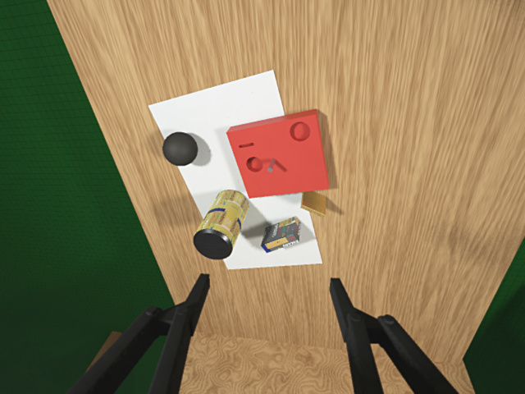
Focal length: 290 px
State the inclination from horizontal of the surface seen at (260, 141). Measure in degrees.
About 0°.
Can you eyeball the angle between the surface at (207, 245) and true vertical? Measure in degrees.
About 90°.
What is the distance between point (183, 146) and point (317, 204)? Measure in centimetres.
About 24 centimetres.
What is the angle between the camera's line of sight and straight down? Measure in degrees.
About 36°.
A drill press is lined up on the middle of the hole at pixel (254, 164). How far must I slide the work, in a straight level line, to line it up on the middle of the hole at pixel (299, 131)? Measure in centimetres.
About 9 centimetres.
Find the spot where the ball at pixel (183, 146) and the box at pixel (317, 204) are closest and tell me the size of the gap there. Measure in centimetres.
About 19 centimetres.
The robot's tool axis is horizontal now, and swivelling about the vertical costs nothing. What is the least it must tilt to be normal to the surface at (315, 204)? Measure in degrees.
About 0°.
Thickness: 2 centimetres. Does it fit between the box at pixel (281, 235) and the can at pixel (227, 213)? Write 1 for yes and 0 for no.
1
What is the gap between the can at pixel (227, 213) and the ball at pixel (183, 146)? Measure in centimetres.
About 8 centimetres.
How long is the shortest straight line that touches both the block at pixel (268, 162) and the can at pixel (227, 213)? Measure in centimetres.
About 2 centimetres.
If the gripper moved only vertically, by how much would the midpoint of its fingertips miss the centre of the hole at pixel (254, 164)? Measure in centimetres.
About 11 centimetres.
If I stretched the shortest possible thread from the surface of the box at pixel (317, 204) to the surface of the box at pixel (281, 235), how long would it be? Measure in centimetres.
About 6 centimetres.
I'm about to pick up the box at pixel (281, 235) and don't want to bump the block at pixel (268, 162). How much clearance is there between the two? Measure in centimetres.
About 7 centimetres.
